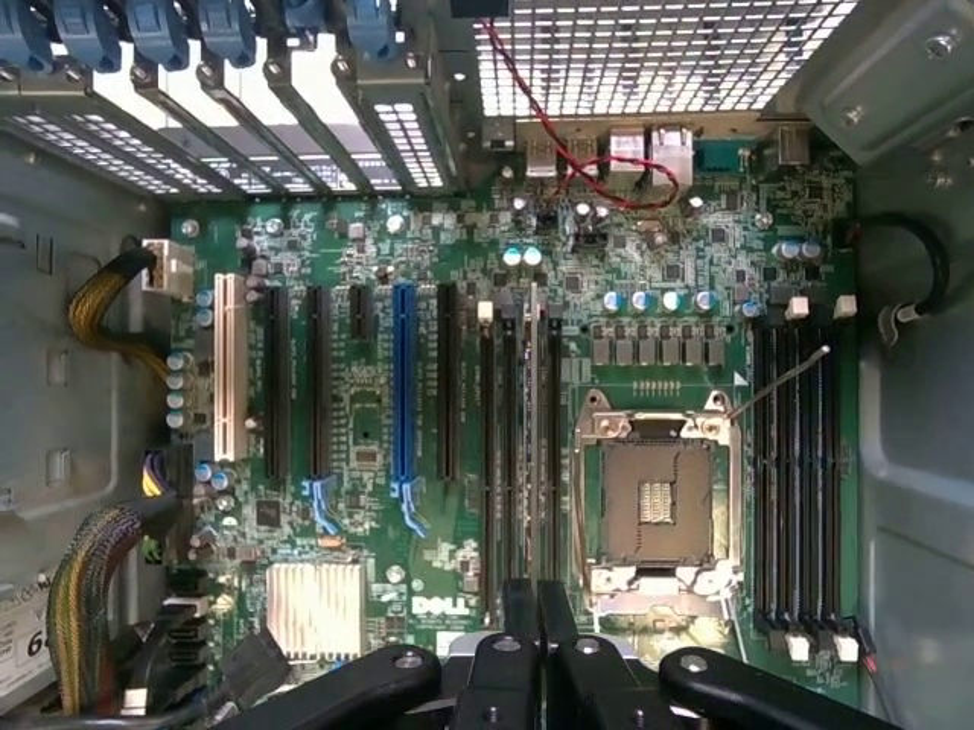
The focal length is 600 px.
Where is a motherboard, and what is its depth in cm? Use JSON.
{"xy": [437, 399], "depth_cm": 28.1}
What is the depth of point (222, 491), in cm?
28.8
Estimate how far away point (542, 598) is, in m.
0.126
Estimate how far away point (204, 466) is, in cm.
28.0
